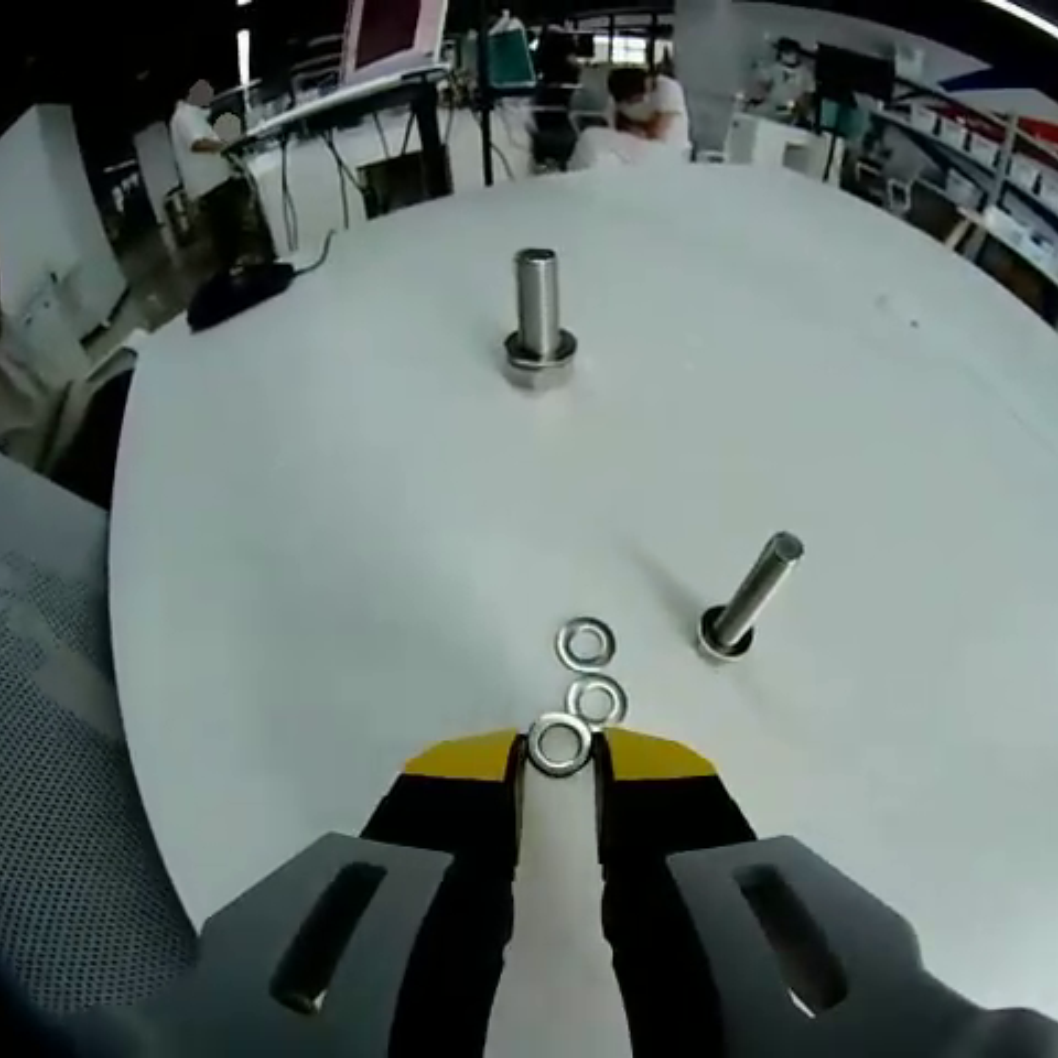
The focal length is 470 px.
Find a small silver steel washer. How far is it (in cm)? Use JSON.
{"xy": [583, 627], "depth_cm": 15.2}
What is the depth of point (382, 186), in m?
1.568
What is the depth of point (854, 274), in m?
0.332
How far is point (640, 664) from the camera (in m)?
0.144
